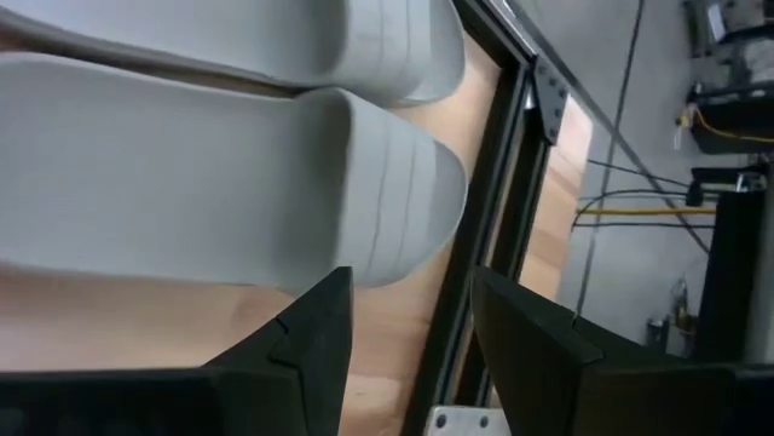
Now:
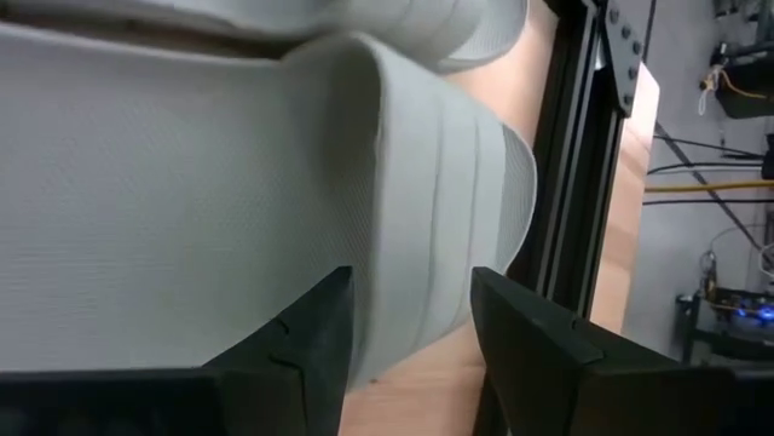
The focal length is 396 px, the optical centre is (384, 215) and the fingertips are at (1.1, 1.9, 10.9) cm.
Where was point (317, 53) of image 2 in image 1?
[315, 99]
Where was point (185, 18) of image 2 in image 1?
[245, 73]
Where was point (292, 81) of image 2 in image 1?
[299, 115]
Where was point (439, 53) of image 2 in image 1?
[394, 97]
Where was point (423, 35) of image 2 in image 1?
[383, 87]
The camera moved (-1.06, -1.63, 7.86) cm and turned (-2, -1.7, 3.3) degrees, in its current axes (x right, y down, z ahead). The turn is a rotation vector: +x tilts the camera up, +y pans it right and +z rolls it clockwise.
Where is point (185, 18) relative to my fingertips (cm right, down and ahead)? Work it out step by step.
Same point in image 1: (245, 73)
Lens distortion: small
Without the rotation = (245, 73) rotated by (2, 1.7, -3.3) degrees = (248, 67)
Parallax in x = 248 - 185 = 63 px
Pixels from centre = 248 - 384 = -136 px
Depth = (focal length * move right - pixels from centre * move ahead) / parallax = (396 * (-1.06) - (-136) * 7.86) / 63 = (-419.76 - (-1068.96)) / 63 = 649.2 / 63 = 10.3 cm
Right of the camera = (x - centre x) * depth / focal length = (185 - 384) * 10.3 / 396 = -5.2 cm
Down from the camera = (y - centre y) * depth / focal length = (18 - 215) * 10.3 / 396 = -5.1 cm
From the fingertips = (right, down, depth) - fingertips = (-5.2, -5.1, 10.3) - (1.1, 1.9, 10.9) = (-6.3, -7.0, -0.6) cm
If I closed now, would that point be between the fingertips? no
